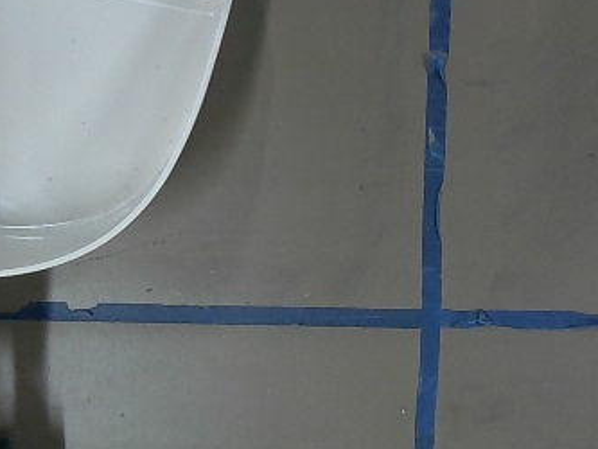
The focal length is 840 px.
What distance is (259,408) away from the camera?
0.439m

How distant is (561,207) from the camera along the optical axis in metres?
0.429

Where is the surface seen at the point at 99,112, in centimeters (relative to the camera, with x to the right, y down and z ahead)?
(-10.1, -5.7, 42.3)

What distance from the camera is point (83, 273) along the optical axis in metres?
0.434

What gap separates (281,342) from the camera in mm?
436

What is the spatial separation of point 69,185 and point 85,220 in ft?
0.064

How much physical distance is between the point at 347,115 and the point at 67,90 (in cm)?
14.3

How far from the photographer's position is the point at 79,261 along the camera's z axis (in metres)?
0.433

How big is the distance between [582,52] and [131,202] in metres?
0.234

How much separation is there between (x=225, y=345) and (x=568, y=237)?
184 mm

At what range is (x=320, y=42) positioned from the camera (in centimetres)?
42.1

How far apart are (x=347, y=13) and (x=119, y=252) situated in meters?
0.168

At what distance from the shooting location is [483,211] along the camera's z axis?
0.429 m

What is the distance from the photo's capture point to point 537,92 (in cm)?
42.3

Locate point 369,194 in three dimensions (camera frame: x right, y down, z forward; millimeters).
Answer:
(35, -15, 428)

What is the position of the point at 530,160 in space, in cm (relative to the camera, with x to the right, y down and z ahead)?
(11.6, -3.2, 42.7)

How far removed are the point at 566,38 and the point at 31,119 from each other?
0.271 m

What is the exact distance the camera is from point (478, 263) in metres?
0.432
